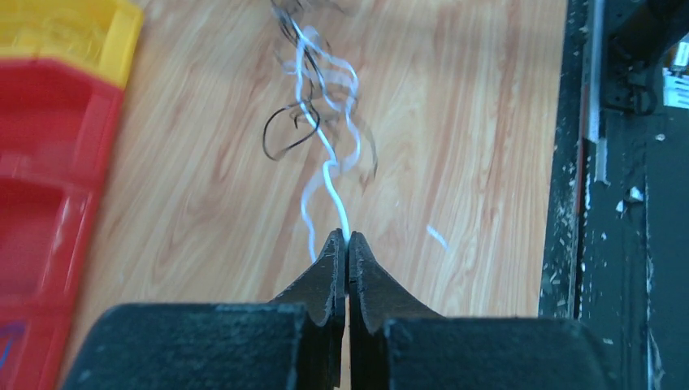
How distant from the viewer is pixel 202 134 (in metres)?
0.410

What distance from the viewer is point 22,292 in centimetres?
33.9

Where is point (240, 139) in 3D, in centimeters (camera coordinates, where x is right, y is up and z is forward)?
(-12.9, 6.9, 40.8)

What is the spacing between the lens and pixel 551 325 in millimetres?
33

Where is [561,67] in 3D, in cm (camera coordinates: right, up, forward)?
(27.5, 17.0, 45.3)

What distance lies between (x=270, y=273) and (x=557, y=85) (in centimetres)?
41.7

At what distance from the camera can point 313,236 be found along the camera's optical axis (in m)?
0.369

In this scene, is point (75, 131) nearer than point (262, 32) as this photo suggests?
Yes

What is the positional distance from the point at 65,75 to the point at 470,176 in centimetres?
44.6

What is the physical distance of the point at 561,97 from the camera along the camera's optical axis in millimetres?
437

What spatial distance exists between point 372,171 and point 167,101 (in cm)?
26.4

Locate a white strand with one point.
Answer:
(329,175)

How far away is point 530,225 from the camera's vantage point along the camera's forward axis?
1.234 ft

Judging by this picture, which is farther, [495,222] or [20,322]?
[495,222]

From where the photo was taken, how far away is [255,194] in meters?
0.384

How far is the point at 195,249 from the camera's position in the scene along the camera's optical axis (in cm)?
36.2

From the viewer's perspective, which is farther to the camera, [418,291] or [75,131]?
[75,131]

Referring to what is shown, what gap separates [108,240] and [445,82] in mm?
425
